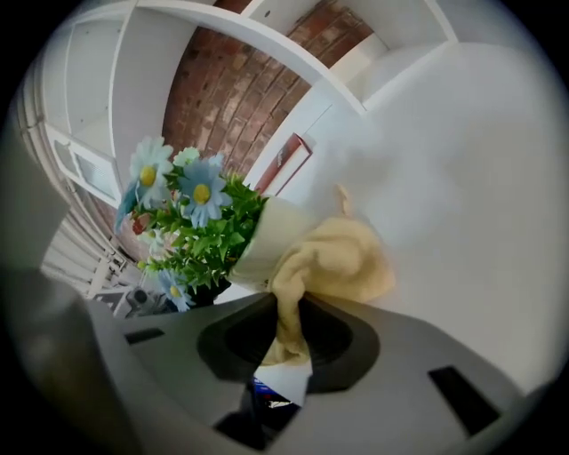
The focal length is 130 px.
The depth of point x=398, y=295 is 7.4 cm.
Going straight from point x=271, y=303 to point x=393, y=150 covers 19.1 cm.
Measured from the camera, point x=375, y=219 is 11.3 cm away.
